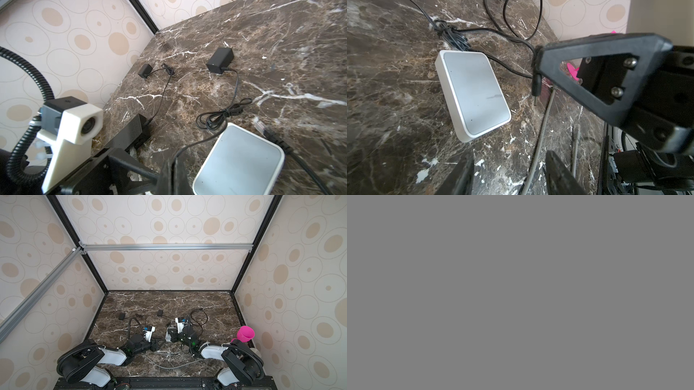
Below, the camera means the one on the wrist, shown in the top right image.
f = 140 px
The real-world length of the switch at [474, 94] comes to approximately 10.3 cm.
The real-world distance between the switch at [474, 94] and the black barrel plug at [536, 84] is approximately 8.8 cm.
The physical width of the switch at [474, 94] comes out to 7.2 cm.
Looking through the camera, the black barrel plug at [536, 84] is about 10.2 cm away.
